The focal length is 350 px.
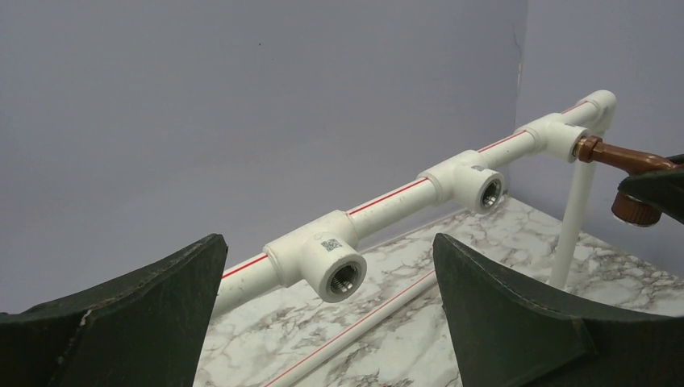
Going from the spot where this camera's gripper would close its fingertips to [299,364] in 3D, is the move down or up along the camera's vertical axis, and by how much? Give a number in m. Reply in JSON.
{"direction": "down", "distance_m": 0.267}

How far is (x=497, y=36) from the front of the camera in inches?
30.91

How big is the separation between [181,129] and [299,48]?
240 millimetres

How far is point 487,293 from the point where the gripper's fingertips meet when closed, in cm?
7.1

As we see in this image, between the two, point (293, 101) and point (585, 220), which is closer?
point (293, 101)

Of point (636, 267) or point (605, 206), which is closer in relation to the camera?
point (636, 267)

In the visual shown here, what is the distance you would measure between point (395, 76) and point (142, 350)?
69.9 centimetres

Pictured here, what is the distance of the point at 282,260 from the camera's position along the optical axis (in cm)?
23.9

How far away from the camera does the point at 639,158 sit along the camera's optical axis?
1.034ft

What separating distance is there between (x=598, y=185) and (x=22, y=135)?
3.509 ft

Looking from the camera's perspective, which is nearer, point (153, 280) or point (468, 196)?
point (153, 280)

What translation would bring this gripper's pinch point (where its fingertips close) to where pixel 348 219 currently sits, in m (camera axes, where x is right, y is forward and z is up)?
(0.010, 0.115, 0.002)

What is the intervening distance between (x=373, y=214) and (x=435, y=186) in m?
0.06

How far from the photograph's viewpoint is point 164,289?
0.10 metres

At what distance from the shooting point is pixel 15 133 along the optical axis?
0.47m

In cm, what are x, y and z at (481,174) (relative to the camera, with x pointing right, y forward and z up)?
(11.3, 28.7, 1.9)

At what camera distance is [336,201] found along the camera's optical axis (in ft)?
2.52

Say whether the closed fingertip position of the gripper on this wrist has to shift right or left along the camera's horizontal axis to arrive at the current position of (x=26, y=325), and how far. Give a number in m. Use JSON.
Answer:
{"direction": "left", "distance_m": 0.044}

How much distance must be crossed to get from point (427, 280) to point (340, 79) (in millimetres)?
432

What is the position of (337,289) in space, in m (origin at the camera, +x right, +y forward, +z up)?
(-0.005, 0.236, -0.062)

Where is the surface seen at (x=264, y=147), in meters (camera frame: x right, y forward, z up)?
(-0.149, 0.643, 0.091)

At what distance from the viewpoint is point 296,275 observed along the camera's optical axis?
24.3cm

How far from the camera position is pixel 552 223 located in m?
0.85

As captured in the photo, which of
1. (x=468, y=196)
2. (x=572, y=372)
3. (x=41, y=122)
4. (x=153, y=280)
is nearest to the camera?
(x=572, y=372)

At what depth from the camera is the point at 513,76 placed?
85.5 cm

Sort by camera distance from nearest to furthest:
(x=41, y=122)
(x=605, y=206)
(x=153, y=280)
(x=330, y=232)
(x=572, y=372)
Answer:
(x=572, y=372) < (x=153, y=280) < (x=330, y=232) < (x=41, y=122) < (x=605, y=206)

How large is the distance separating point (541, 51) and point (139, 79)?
2.712 ft
